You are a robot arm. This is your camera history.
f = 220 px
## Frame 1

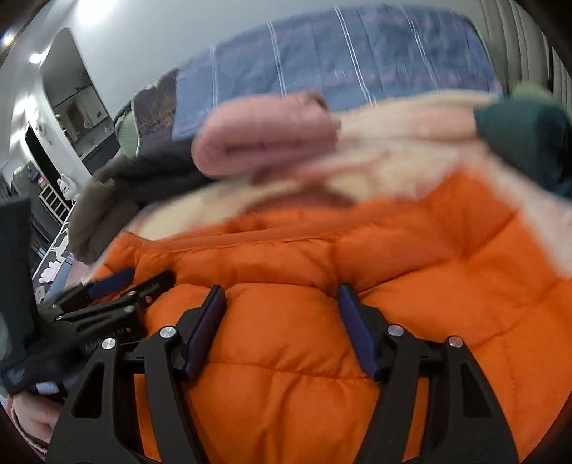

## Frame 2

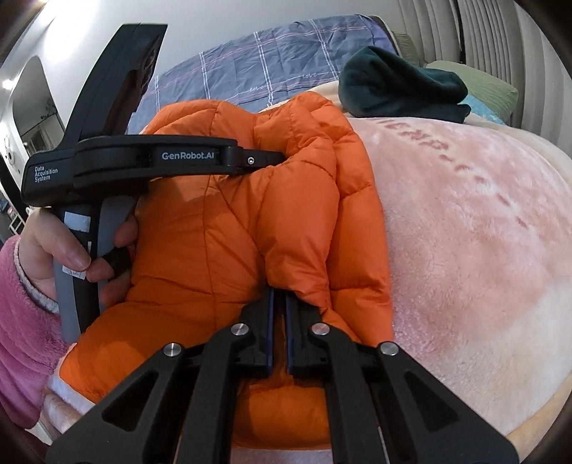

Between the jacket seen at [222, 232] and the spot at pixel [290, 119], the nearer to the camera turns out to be the jacket seen at [222, 232].
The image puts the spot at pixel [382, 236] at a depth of 10.5 centimetres.
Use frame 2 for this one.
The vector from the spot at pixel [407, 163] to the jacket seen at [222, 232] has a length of 15.8 centimetres.
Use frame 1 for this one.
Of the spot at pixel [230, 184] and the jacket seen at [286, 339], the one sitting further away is the spot at pixel [230, 184].
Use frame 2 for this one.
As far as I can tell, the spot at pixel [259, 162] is 13.2 centimetres from the camera.
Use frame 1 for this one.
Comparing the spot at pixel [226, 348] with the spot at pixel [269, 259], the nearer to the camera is the spot at pixel [226, 348].
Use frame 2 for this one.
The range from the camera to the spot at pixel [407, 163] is 16.1 centimetres.
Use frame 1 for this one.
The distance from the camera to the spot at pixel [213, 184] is 32.8 centimetres.
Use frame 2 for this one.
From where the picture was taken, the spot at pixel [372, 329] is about 8.4 centimetres away.
